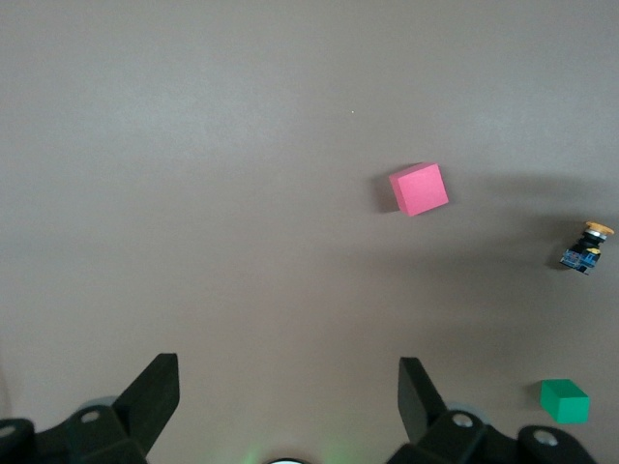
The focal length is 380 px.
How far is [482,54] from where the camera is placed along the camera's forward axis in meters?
0.546

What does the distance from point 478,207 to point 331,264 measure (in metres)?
0.253

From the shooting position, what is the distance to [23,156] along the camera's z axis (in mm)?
584

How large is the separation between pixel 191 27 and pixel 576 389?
0.856 metres

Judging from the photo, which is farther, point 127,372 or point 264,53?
point 127,372

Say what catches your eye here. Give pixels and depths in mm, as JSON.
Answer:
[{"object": "button", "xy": [584, 247], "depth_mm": 582}]

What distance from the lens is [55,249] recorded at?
618 millimetres

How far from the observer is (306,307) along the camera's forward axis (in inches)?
25.06

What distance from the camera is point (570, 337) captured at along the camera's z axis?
646mm

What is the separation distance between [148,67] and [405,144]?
403mm

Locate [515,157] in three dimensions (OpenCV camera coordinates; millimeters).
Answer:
(317, -123, 579)

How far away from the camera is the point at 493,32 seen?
0.540 meters

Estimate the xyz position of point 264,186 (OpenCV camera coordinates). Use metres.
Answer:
(-0.076, -0.079, 0.592)

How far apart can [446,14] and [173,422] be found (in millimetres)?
819

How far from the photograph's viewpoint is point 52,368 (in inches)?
26.30

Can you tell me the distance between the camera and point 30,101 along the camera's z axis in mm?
565

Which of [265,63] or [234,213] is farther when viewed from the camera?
[234,213]

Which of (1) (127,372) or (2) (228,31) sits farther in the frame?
(1) (127,372)
